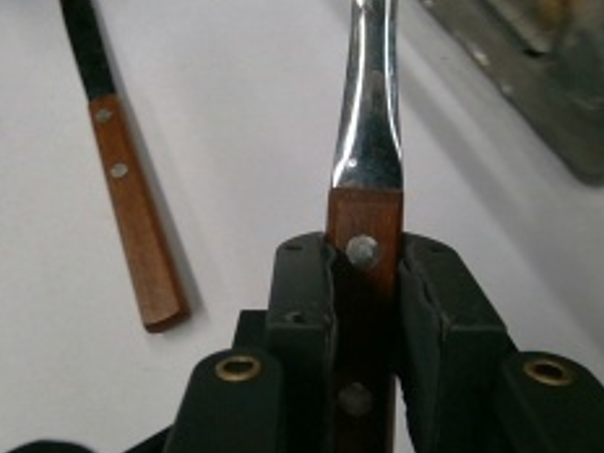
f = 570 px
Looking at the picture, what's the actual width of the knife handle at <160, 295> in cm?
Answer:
1.5
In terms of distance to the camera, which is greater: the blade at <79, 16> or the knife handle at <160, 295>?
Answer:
blade
